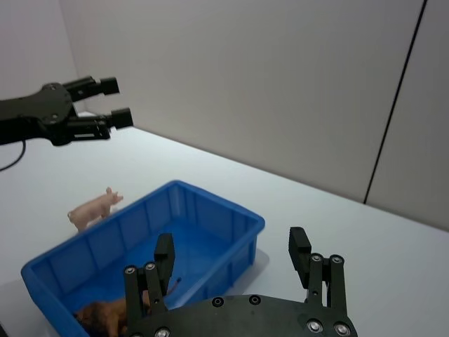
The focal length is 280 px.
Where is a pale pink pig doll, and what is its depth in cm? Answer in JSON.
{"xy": [95, 208], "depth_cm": 44.4}
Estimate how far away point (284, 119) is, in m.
0.557
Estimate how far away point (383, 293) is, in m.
0.353
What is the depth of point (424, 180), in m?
0.445
